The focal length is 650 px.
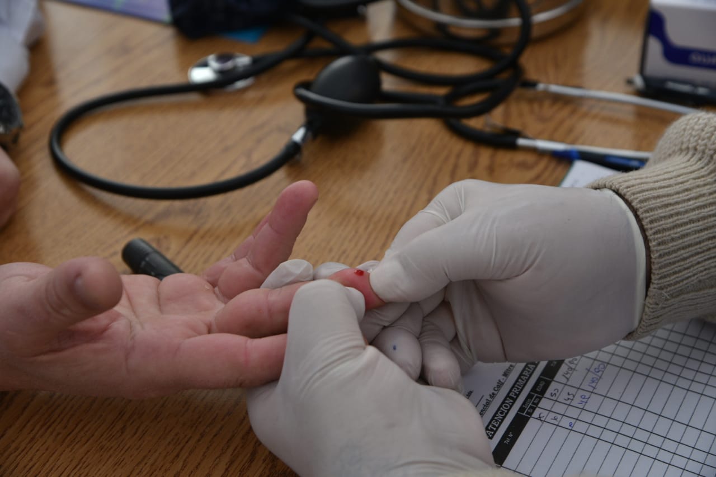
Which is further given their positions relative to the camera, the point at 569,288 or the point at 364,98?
the point at 364,98

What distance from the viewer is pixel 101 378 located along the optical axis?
1.38 feet

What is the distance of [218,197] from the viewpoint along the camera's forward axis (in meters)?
0.64

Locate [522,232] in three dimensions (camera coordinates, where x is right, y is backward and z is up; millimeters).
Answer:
(105, -413, 4)

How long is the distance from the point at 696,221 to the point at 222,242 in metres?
0.39

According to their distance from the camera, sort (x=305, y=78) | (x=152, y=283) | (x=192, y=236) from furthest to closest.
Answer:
1. (x=305, y=78)
2. (x=192, y=236)
3. (x=152, y=283)

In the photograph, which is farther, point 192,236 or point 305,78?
point 305,78

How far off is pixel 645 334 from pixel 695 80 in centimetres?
39

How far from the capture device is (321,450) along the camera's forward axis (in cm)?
36

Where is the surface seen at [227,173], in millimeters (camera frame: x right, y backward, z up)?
(-135, -668, 67)

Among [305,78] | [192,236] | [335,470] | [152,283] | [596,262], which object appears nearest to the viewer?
[335,470]

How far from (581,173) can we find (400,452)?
15.1 inches

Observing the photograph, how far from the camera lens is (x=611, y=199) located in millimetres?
442

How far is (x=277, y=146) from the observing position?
27.5 inches

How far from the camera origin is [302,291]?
0.40m

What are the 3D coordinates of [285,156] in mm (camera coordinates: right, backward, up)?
(-73, -646, 82)

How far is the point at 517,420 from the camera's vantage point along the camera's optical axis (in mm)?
437

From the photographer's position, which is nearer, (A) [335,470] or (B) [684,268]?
(A) [335,470]

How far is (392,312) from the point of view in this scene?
17.1 inches

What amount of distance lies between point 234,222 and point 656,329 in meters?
0.37

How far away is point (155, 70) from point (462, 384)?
1.91ft

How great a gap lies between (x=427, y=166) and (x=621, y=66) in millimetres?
315

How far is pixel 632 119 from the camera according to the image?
2.34 feet
